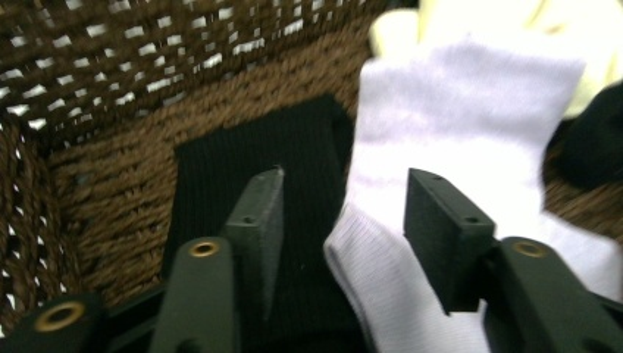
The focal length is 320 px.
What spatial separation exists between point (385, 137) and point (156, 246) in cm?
11.7

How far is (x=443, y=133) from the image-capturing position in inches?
5.60

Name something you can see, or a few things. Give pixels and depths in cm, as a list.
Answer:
- black sock (256,147): 15.0 cm
- basket (110,94): 16.2 cm

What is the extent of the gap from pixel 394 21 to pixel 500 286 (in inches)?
5.86

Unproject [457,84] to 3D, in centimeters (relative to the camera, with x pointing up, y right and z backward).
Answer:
(3.8, 6.0, -13.2)

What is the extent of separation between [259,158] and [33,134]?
0.367 feet

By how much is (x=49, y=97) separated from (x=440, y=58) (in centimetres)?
17.6

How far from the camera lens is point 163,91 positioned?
17.4cm

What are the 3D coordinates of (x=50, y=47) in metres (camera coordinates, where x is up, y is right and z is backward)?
(0.053, -0.108, -0.131)

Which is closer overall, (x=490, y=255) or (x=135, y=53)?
(x=490, y=255)

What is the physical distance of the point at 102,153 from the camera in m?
0.165

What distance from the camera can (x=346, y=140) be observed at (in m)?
0.158

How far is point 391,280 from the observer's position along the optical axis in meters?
0.111

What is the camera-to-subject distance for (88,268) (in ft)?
0.466

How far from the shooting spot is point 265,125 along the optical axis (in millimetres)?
154

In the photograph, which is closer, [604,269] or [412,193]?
[412,193]

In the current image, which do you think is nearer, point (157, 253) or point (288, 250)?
point (288, 250)

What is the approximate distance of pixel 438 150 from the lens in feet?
0.471
